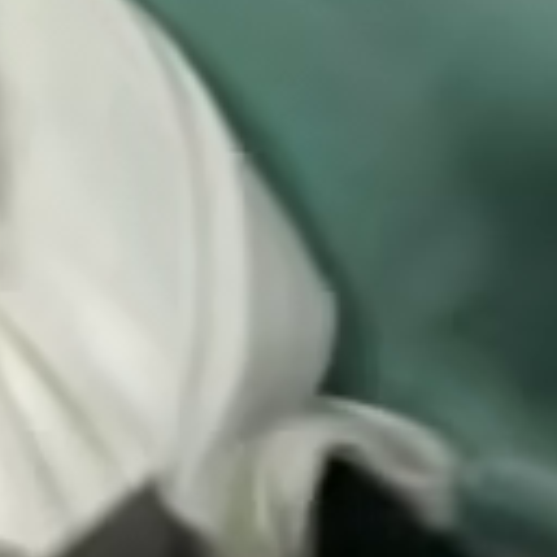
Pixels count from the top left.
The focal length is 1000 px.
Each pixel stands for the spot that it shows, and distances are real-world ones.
Straight-line distance, point (145,541) to point (141,554)?
0.4 cm.

For the log: distance between point (158,524) and point (163,537)?
0.4 cm.

How far is point (376,554) from where the picture was taken?
(1) 6.2 cm
(2) 21.4 cm
(3) 14.2 cm
(4) 9.4 cm
(3) 14.2 cm

What's the length of the vector from point (124,550) to point (376,554)?
(1) 1.7 cm
(2) 0.8 cm
(3) 3.6 cm
(3) 3.6 cm

How far off is point (145,541) from whoever took this picture?
(1) 52.2 cm
(2) 14.4 cm
(3) 27.4 cm
(2) 14.4 cm

How far into the scene is point (163,537), counting from the camera?
(1) 8.1 cm
(2) 14.7 cm
(3) 26.5 cm
(4) 48.0 cm
(2) 14.7 cm

Depth reading at point (141,554)?
(1) 20.7 cm
(2) 14.0 cm
(2) 14.0 cm

Need depth of point (158,524) from the camera.
(1) 15.1 cm
(2) 10.6 cm
(1) 15.1 cm

